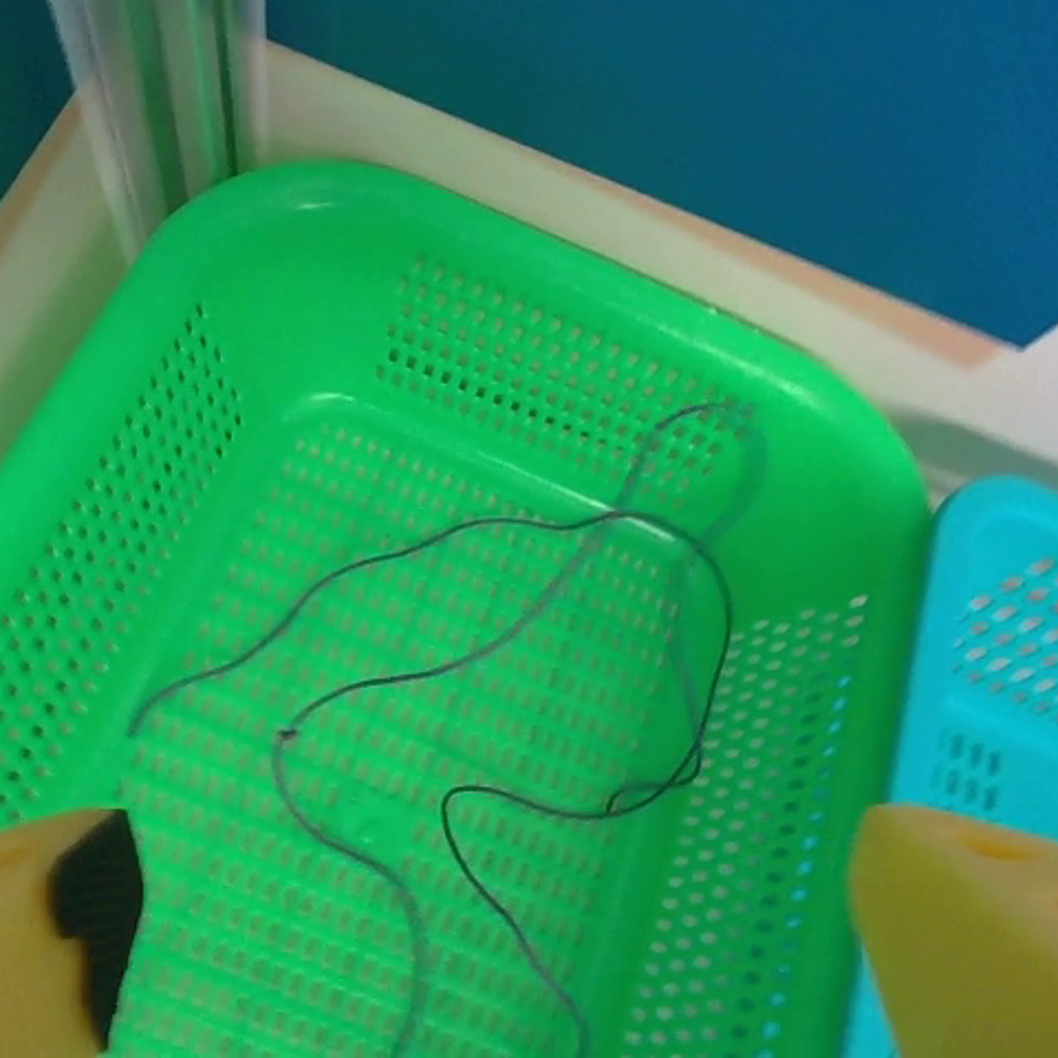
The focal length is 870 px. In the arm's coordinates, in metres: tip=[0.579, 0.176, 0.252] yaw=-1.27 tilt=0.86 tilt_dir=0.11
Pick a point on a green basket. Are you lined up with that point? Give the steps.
Green basket: pixel (342, 362)
Where the gripper would land if lowered vertically: (354, 872)
Gap right in the image ≈ -0.015 m
Gap up in the image ≈ 0.182 m
Image right, in the arm's axes = (cos(yaw), sin(yaw)) = (cos(-1.27), sin(-1.27)) = (0.296, -0.955)
Image up, in the arm's axes = (-sin(yaw), cos(yaw)) = (0.955, 0.296)
Move = gap right × image right + gap up × image up = -0.015 × (0.296, -0.955) + 0.182 × (0.955, 0.296) = (0.169, 0.068) m
Target = tip + move = (0.579, 0.176) + (0.169, 0.068) = (0.748, 0.244) m
Distance to move = √(0.169² + 0.068²) = 0.182 m
Lined up (within 0.02 m)? 0.182 ≥ 0.02, so no
